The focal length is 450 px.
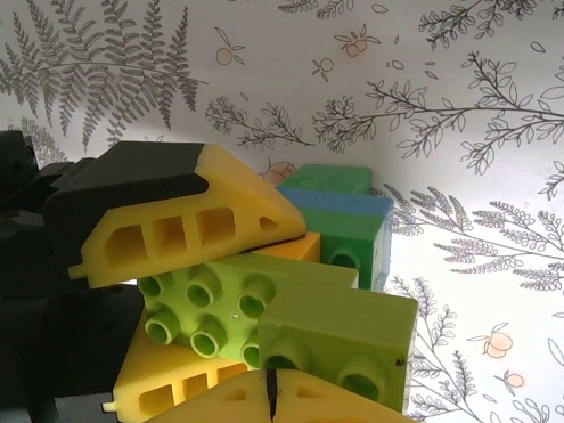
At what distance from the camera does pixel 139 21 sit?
0.756ft

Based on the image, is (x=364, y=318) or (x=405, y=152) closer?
(x=364, y=318)

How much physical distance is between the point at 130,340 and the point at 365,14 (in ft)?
0.511

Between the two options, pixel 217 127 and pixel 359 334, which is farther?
pixel 217 127

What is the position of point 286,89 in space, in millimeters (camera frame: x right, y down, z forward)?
(2, -57, 209)

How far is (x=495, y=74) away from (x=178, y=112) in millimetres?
151

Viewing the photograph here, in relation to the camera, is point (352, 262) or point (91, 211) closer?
point (91, 211)

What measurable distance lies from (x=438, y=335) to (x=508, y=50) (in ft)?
0.420

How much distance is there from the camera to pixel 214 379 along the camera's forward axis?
130 millimetres

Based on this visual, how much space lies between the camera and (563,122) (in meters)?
0.170

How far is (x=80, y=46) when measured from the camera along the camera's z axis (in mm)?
250

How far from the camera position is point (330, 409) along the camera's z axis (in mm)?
72

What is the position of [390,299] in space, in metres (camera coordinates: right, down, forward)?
(0.024, 0.020, 0.100)

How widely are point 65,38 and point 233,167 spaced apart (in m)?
0.189

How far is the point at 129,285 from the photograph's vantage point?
0.174 m

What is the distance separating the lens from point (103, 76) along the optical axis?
24.9 centimetres

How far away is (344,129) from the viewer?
0.204 m
